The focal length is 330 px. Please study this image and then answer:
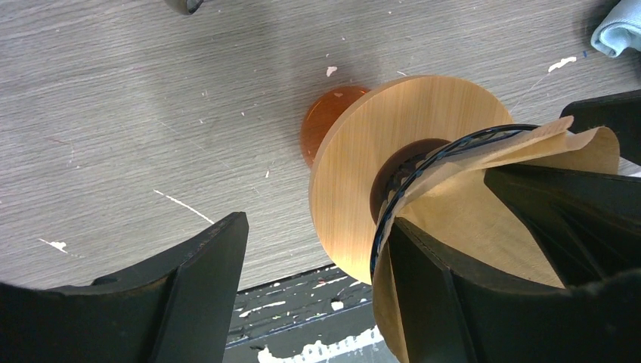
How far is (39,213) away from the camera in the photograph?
0.27 m

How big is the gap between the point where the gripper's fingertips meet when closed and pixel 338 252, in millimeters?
34

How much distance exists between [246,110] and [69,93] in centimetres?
13.0

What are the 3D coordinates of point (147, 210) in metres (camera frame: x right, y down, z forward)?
(-0.153, 0.024, 0.287)

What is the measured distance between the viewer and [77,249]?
11.25 inches

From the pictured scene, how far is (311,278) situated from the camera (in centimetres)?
34.9

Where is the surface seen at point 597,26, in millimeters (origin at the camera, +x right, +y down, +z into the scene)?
(254, -143, 296)

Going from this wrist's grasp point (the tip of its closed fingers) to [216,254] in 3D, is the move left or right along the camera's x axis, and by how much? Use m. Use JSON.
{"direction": "left", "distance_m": 0.031}

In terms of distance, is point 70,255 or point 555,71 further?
point 555,71

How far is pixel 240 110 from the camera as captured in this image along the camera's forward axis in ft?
0.90

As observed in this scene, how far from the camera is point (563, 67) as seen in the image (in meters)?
0.32

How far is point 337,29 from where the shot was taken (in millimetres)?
267

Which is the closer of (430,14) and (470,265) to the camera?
(470,265)

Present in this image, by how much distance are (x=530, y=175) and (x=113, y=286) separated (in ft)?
0.44

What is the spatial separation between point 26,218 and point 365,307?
33.5 centimetres

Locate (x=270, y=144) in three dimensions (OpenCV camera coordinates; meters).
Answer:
(-0.043, -0.035, 0.289)

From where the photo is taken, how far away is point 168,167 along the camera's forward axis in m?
0.28

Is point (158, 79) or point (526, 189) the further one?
point (158, 79)

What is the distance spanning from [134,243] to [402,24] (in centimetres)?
30.5

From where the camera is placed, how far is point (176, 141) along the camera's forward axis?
27.1 centimetres

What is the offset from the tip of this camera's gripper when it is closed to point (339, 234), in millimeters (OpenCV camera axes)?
(13, 9, 22)

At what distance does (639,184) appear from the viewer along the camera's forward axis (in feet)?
0.30

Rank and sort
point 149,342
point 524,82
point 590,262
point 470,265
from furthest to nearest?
point 524,82, point 590,262, point 470,265, point 149,342

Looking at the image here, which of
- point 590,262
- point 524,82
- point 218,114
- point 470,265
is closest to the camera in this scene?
point 470,265

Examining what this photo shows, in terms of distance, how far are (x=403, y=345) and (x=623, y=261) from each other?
0.07 m

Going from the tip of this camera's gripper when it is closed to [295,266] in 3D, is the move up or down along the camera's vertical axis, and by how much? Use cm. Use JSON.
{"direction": "down", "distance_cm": 6.8}

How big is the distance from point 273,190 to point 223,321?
0.20 m
